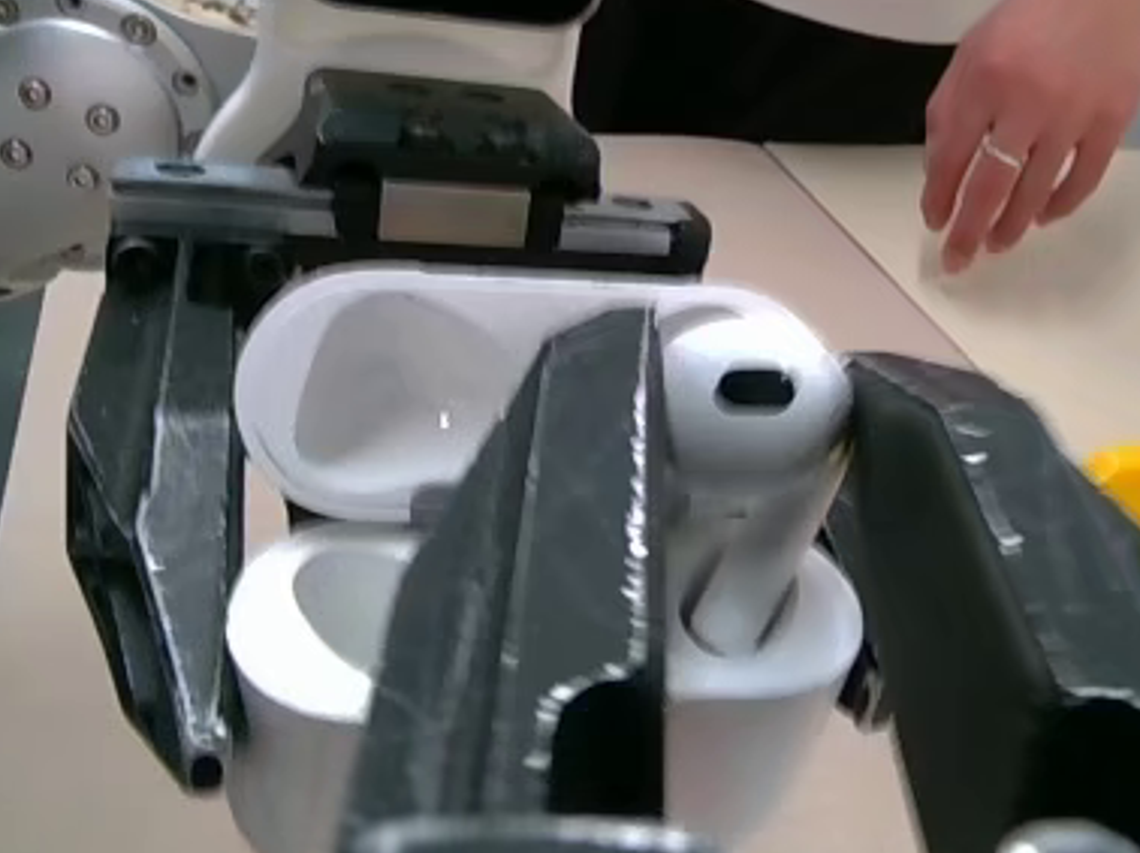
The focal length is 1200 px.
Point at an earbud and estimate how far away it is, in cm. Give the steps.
Location: (755, 390)
Endpoints: (756, 317), (756, 646)
Size in the image = 646 − 317 = 329 px
True size ≈ 2.7 cm
Distance = focal length × true size ÷ size in the image = 1200 × 2.7 ÷ 329 = 9.8 cm
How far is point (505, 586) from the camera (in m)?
0.063
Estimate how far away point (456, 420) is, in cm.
12.0
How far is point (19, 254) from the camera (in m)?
0.230
